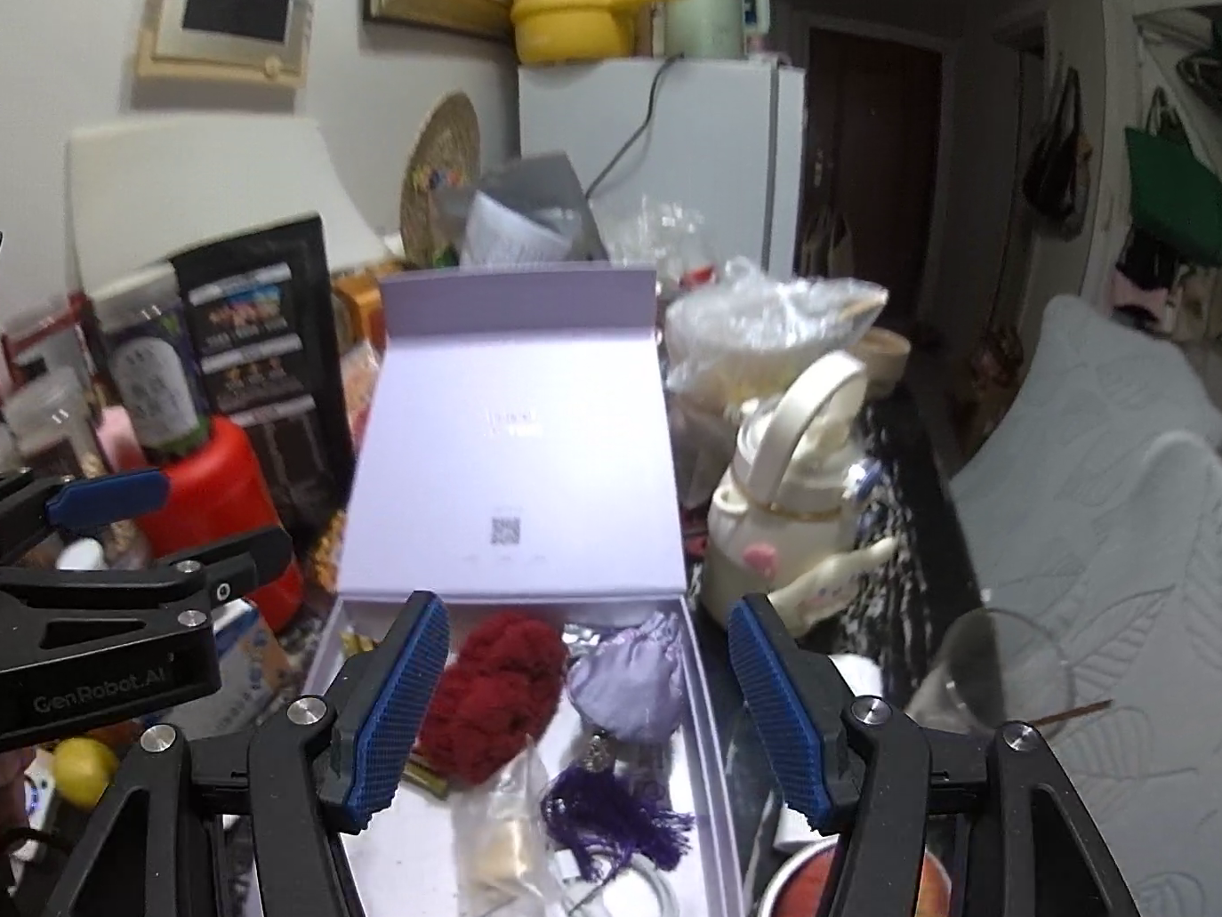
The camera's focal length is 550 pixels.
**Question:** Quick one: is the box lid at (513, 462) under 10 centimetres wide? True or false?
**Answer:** False.

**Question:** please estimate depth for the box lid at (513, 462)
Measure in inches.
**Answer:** Around 14.7 inches.

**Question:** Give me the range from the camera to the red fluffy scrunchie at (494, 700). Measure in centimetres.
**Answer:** Around 26.1 centimetres.

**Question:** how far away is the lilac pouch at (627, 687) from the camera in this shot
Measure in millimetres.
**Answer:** Around 255 millimetres.

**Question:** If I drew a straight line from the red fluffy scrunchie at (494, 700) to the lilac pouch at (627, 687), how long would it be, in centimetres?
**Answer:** Around 6.9 centimetres.

